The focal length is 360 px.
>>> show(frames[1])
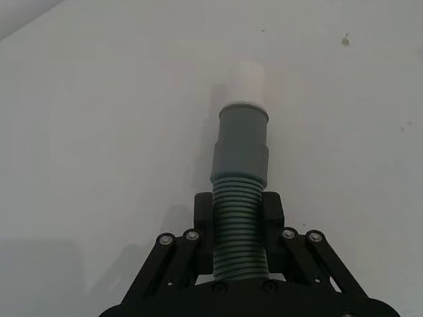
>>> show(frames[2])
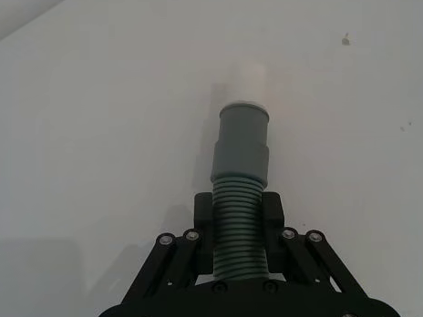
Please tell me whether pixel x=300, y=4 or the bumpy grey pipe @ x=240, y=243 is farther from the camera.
Pixel x=300, y=4.
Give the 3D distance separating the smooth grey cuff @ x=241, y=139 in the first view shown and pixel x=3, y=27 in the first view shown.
Approximately 9.3in.
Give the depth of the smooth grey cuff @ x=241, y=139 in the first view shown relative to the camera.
Approximately 6.6in.
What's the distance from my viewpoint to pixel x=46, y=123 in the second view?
Approximately 8.6in.
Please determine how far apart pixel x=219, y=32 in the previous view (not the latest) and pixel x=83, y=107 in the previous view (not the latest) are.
Approximately 3.9in.
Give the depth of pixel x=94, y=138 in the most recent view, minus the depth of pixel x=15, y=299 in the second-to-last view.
1.5in.
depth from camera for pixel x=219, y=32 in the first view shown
Approximately 9.4in.
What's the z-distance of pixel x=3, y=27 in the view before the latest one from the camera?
Approximately 11.3in.
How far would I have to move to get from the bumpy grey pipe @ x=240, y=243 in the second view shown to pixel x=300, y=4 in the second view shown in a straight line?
Approximately 6.7in.
